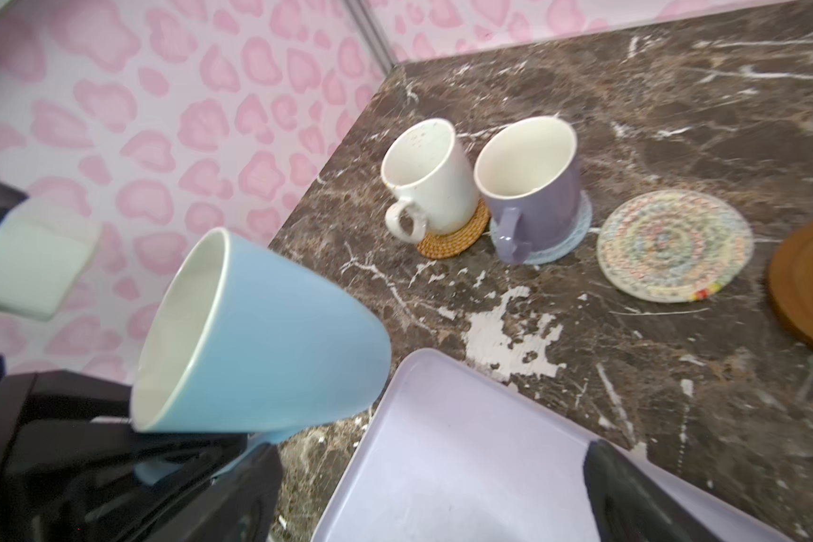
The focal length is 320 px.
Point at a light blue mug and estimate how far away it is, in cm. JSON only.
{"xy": [267, 355], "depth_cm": 12.7}
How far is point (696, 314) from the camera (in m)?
0.246
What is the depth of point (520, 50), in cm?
51.3
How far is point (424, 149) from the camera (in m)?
0.383
